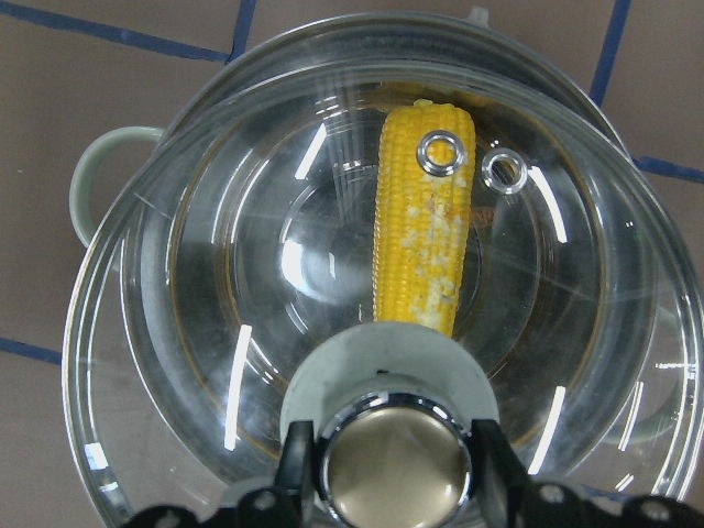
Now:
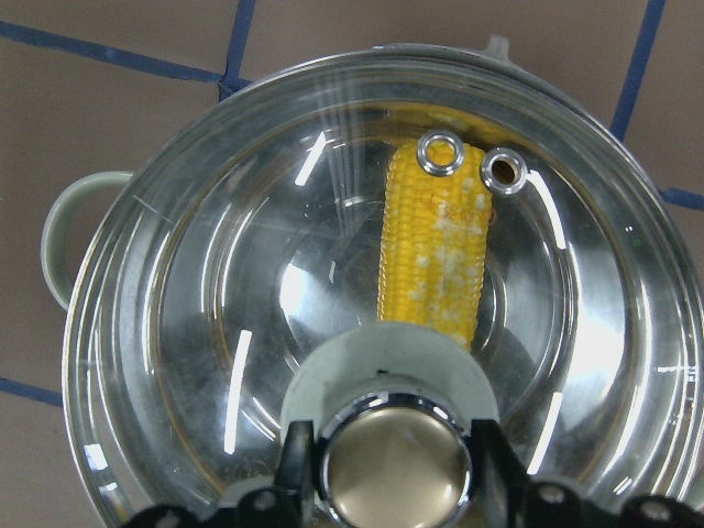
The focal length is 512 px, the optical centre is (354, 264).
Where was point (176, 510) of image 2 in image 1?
on the gripper
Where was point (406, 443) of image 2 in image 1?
moved
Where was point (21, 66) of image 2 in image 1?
[42, 47]
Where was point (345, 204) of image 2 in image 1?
[344, 167]
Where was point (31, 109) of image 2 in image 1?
[51, 87]
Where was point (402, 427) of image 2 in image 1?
moved
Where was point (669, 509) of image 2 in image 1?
on the gripper
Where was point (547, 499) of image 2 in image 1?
on the gripper
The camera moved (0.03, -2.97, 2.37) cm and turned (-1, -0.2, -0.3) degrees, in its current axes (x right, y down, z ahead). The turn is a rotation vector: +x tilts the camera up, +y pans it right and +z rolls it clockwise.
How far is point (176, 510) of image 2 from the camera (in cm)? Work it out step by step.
Match in image 1: it moves with the camera, so can't triangulate
Depth by eye ≈ 10.6 cm
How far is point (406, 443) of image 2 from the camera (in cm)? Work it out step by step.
Match in image 1: it moved, so can't triangulate
Depth by eye ≈ 14.0 cm
